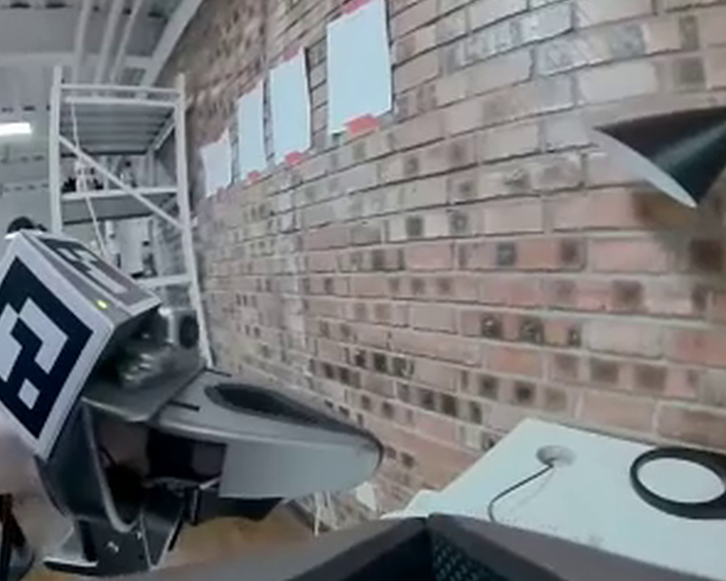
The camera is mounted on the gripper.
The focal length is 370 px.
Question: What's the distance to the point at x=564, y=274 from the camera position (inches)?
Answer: about 19.7 in

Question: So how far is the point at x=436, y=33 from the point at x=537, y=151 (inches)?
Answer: about 12.4 in

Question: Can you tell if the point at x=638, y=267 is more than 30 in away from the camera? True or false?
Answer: false

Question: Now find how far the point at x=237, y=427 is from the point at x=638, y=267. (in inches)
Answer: about 20.0 in

